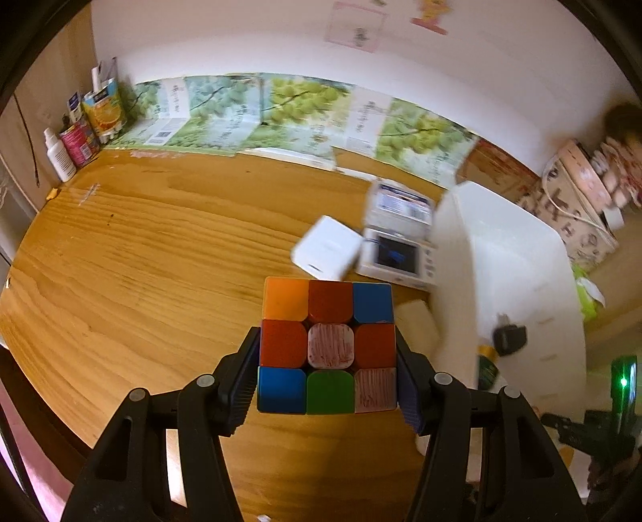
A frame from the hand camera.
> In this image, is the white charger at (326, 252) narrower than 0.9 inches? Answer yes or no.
No
